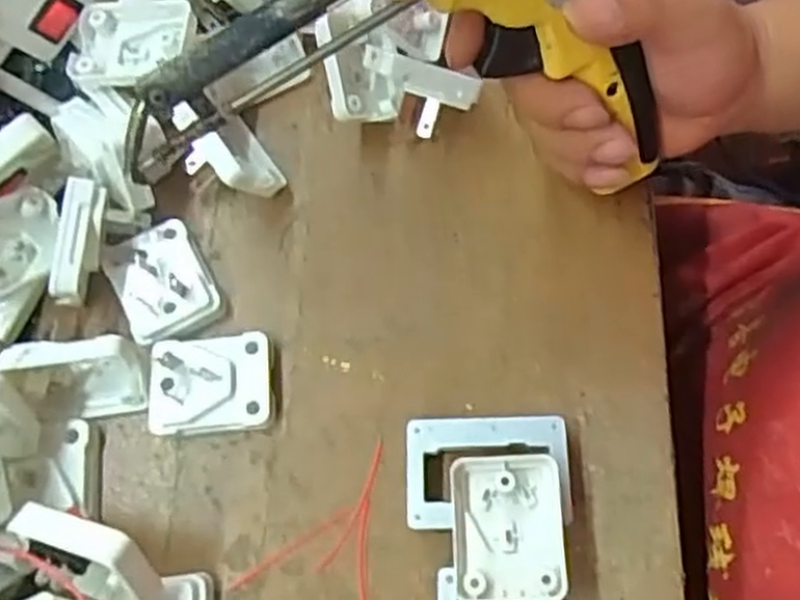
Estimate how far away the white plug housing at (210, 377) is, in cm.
32.3
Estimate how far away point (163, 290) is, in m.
0.332
